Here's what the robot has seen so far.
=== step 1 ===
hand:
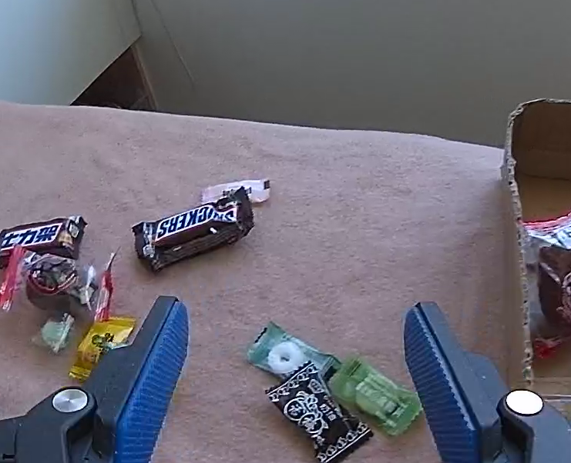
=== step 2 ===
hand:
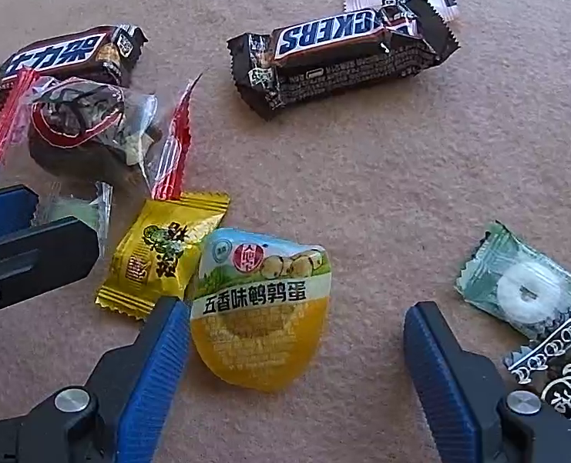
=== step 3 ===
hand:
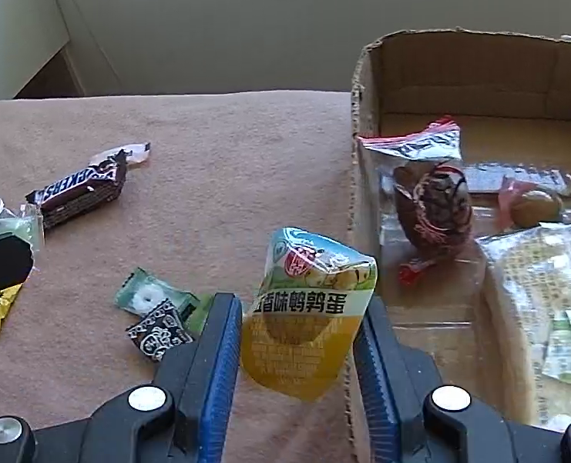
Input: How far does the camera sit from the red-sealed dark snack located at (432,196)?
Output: 20.3 centimetres
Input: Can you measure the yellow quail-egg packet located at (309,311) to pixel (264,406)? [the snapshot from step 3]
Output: 11.2 centimetres
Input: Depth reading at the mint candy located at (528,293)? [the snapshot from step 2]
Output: 11.7 centimetres
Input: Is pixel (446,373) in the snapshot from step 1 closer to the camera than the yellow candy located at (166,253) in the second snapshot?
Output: yes
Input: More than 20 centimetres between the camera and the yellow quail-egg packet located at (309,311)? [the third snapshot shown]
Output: no
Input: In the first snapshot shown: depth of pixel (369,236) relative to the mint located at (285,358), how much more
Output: 4.9 centimetres
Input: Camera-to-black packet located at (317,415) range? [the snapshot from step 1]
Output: 21.3 centimetres
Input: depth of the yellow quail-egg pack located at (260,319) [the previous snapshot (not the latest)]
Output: 11.5 centimetres
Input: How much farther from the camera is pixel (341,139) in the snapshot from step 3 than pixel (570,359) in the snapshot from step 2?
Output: 20.4 centimetres
